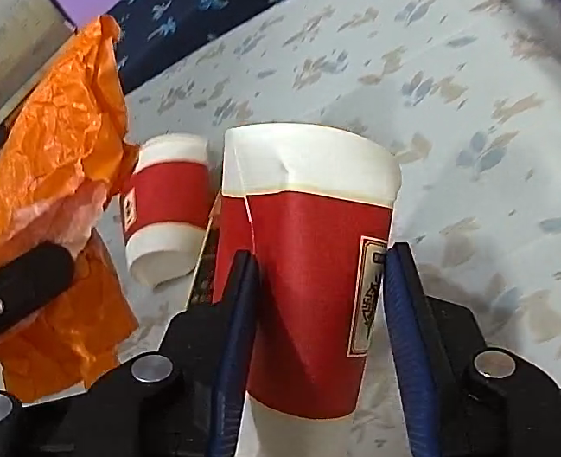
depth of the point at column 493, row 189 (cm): 24.4
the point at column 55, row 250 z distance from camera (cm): 17.0
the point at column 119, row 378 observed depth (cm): 8.0
